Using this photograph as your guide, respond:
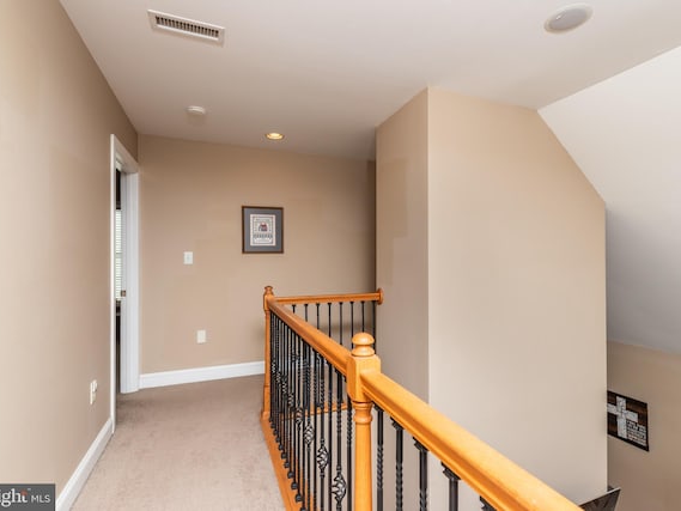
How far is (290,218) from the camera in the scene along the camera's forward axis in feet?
13.7

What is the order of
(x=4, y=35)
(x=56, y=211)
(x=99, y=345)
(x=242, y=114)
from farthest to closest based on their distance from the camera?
(x=242, y=114) > (x=99, y=345) > (x=56, y=211) > (x=4, y=35)

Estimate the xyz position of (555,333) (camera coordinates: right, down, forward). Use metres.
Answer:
(1.69, 0.61, 3.00)

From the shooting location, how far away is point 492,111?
9.23 ft

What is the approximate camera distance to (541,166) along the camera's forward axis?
2.95m

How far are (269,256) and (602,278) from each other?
3.06 meters

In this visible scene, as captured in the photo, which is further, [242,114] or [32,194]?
[242,114]

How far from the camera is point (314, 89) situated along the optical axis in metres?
2.66

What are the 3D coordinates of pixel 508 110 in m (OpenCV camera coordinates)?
(1.25, -1.07, 2.86)

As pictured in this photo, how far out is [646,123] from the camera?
2446 millimetres

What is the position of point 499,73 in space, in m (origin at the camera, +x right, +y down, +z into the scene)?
(1.00, -1.14, 2.41)

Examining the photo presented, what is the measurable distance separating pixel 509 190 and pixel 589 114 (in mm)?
737

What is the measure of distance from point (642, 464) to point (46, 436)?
581cm

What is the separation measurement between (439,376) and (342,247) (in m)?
2.11

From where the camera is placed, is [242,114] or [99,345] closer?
[99,345]

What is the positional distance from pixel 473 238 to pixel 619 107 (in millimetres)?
1248

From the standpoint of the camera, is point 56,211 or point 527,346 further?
point 527,346

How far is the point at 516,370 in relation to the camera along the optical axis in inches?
113

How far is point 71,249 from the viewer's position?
6.57ft

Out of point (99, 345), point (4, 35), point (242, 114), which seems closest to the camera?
point (4, 35)

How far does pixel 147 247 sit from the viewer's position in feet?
12.1

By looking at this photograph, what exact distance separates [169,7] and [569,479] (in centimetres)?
410

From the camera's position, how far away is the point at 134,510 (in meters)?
1.91
